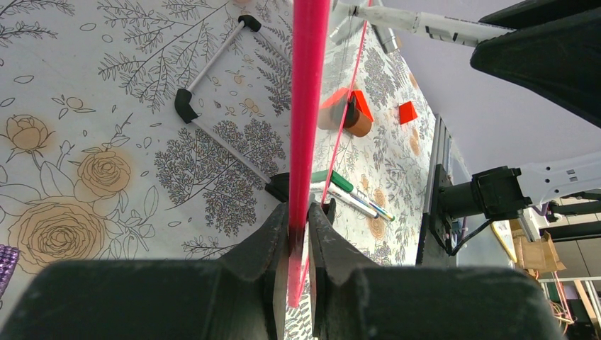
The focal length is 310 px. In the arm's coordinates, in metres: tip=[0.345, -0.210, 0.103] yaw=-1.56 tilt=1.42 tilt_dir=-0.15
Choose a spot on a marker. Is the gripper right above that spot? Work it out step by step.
Marker: at (343, 193)
Going straight down, the gripper lands at: (201, 244)
Gap right in the image ≈ 0.158 m
Gap up in the image ≈ 0.086 m
Image right, in the arm's axes = (cos(yaw), sin(yaw)) = (cos(-1.56), sin(-1.56)) = (0.011, -1.000)
Image up, in the arm's axes = (-sin(yaw), cos(yaw)) = (1.000, 0.011)
Move = gap right × image right + gap up × image up = 0.158 × (0.011, -1.000) + 0.086 × (1.000, 0.011) = (0.088, -0.157) m
New position = tip + move = (0.345, -0.210) + (0.088, -0.157) = (0.433, -0.367) m
Length of the move = √(0.088² + (-0.157)²) = 0.180 m
Lined up (within 0.02 m)? 0.180 ≥ 0.02, so no
